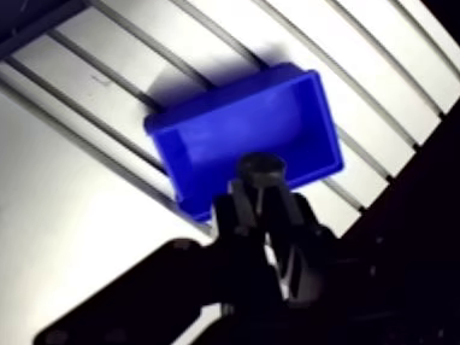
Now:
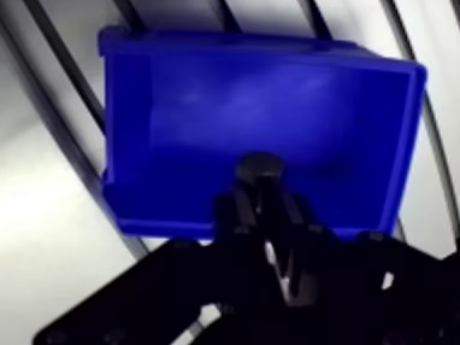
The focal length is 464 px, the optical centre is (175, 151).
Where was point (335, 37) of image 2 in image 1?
[271, 65]
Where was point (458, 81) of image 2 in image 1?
[360, 52]
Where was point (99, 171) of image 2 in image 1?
[171, 197]
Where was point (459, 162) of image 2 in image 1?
[386, 98]
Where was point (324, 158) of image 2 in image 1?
[297, 135]
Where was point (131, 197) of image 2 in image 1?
[196, 202]
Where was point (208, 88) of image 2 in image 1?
[213, 125]
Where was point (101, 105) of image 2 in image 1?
[159, 161]
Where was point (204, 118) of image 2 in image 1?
[218, 143]
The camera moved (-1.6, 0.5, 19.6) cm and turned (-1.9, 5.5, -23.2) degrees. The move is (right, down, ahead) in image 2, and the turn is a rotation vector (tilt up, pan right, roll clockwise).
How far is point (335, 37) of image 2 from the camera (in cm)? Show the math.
Same point in image 1: (271, 65)
Lens distortion: too large to triangulate
Depth: about 27.3 cm
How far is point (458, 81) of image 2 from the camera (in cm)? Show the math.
Same point in image 1: (360, 52)
Lens distortion: too large to triangulate
Depth: about 27.7 cm
